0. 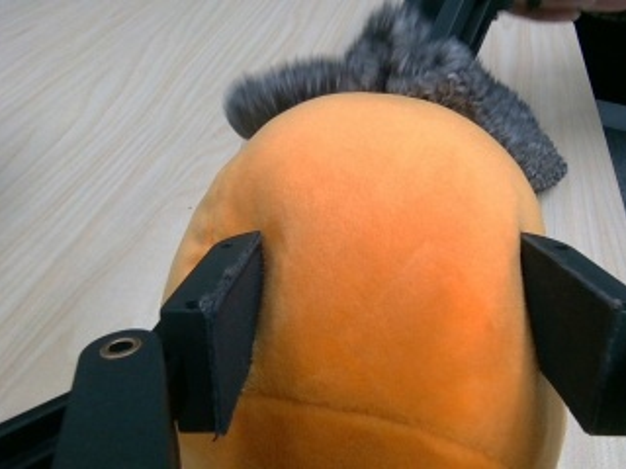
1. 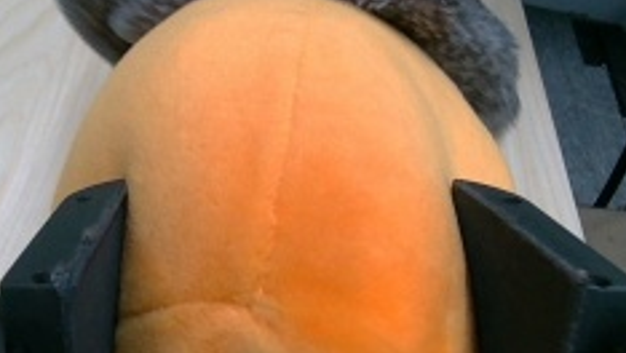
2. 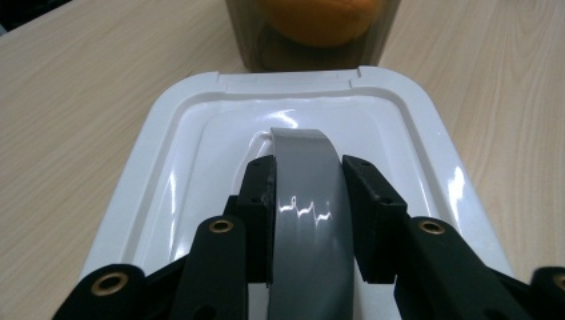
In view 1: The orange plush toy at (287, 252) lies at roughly 0.083 meters from the camera.
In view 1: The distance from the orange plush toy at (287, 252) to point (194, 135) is 0.024 meters.
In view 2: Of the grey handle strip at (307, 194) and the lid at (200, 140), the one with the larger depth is the lid.
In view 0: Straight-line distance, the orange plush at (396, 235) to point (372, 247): 0.005 meters.
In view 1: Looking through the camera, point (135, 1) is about 0.144 meters away.
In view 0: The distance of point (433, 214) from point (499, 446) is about 0.046 meters.
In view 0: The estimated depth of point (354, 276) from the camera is 0.086 meters.
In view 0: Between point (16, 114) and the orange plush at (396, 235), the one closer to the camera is the orange plush at (396, 235).
